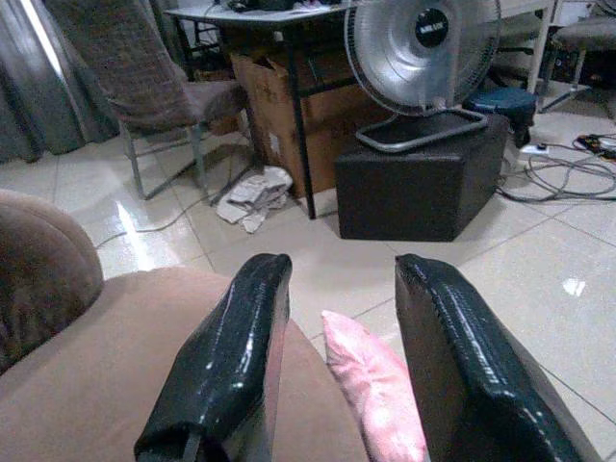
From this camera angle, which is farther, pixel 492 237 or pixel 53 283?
pixel 492 237

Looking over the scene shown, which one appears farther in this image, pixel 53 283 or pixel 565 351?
pixel 565 351

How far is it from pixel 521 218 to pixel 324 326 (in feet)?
3.142

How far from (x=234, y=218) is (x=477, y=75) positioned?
91.3 centimetres

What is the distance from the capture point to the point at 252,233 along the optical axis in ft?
4.560

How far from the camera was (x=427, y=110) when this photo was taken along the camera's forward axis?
115.6 centimetres

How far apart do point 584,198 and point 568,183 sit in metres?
0.110

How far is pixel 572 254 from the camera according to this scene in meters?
1.122

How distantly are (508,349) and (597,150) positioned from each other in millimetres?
1882

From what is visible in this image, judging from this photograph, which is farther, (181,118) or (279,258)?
(181,118)

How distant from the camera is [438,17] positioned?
1.020m

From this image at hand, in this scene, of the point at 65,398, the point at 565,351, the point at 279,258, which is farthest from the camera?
the point at 565,351

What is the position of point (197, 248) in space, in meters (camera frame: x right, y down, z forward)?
(-0.393, 0.059, 1.355)

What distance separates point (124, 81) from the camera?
1345 millimetres

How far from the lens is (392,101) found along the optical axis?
3.621 feet

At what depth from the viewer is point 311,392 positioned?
1.606ft

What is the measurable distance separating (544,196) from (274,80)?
1.013 metres

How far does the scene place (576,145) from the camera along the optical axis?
1.616m

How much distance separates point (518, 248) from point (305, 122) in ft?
2.625

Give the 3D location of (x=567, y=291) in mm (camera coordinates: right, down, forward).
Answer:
(661, 154, 1020)

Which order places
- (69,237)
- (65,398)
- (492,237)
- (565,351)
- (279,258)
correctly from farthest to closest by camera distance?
(492,237) → (565,351) → (69,237) → (65,398) → (279,258)

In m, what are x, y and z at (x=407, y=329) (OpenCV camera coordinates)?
(0.022, 0.023, 0.092)

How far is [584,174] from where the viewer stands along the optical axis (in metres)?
1.445
